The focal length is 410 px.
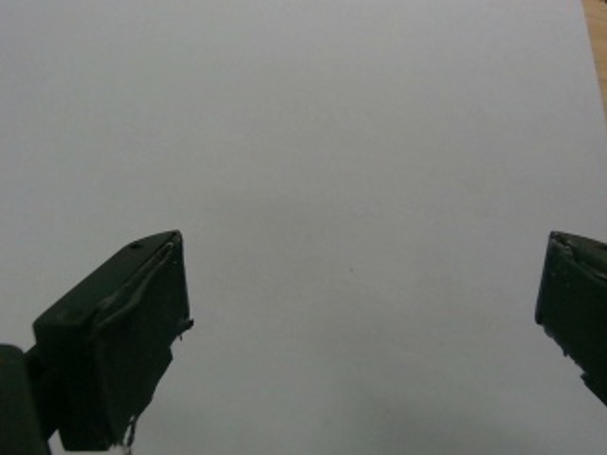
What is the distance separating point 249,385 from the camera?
0.494 ft

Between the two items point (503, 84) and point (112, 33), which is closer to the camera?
point (503, 84)

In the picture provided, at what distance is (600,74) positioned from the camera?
0.298 m

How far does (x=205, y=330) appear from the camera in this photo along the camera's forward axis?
0.163 metres

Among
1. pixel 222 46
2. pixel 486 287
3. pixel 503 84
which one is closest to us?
pixel 486 287

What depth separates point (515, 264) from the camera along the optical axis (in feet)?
0.586

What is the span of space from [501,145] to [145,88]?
214 millimetres

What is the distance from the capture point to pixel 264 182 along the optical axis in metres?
0.208

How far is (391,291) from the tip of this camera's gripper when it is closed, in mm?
68

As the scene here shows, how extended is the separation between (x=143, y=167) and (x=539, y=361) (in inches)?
7.95

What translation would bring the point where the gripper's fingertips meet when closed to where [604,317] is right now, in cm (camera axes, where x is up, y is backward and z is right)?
(-1.0, 4.1, 3.9)

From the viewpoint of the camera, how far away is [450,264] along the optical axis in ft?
0.590

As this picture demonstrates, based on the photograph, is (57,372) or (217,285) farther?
(217,285)

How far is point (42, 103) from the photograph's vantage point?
0.251 metres

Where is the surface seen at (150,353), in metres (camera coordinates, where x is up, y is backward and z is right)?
(-0.023, -0.078, -0.028)

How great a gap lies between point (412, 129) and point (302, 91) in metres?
0.072

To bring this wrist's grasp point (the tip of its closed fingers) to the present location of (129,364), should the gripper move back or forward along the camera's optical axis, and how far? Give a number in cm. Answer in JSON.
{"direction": "back", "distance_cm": 4.1}

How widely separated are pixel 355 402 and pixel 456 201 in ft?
0.356

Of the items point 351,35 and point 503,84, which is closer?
point 503,84

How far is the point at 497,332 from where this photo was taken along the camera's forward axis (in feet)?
0.529

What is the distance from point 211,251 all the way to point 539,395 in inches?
5.63

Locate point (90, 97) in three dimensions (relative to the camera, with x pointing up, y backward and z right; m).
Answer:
(0.078, -0.254, -0.128)

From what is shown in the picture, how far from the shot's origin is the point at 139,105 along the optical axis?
247 mm

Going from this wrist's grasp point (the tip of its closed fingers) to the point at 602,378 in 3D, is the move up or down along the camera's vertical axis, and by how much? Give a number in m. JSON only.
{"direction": "down", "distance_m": 0.021}

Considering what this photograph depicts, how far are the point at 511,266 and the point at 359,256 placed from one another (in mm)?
68

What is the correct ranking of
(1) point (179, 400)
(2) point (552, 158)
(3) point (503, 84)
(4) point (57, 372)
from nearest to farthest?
(4) point (57, 372) < (1) point (179, 400) < (2) point (552, 158) < (3) point (503, 84)

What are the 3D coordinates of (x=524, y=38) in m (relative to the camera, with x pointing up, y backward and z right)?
(0.137, -0.289, 0.160)
